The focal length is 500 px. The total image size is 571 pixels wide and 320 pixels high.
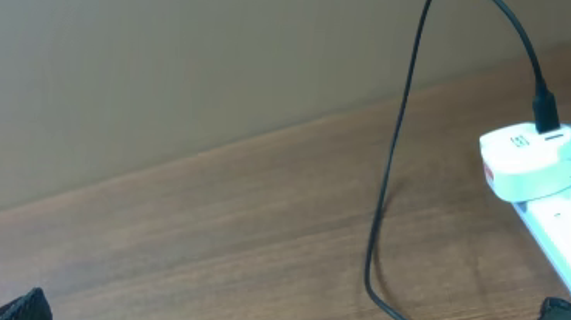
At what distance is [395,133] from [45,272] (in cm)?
39.3

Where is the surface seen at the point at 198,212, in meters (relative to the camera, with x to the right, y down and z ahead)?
(-0.090, 0.054, 0.529)

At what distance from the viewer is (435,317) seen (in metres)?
0.32

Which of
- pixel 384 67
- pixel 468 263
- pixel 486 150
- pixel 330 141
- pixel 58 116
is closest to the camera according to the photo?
pixel 468 263

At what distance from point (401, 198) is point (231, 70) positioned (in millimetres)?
284

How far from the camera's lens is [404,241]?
0.38 metres

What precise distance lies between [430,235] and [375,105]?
26.0cm

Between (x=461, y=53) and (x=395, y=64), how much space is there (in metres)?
0.08

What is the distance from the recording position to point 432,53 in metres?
0.60

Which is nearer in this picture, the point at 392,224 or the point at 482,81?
the point at 392,224

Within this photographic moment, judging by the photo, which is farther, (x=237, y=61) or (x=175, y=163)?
(x=175, y=163)

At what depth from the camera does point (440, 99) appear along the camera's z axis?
0.57 m

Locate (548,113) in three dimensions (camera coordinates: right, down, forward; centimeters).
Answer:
(19.8, -3.5, 37.2)

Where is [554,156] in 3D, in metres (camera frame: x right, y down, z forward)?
(0.178, -0.002, 0.328)

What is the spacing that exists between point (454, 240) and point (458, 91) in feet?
0.83

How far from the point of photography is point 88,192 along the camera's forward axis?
2.201 feet

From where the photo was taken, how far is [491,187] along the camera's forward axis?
405 millimetres

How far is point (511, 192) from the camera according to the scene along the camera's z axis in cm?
34.6

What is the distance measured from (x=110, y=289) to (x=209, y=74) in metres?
0.28

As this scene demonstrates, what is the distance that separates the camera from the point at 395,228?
1.319ft

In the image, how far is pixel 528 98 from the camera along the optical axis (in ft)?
1.66

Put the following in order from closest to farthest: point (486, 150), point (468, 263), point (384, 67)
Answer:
point (468, 263) < point (486, 150) < point (384, 67)

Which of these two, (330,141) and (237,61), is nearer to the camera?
(330,141)
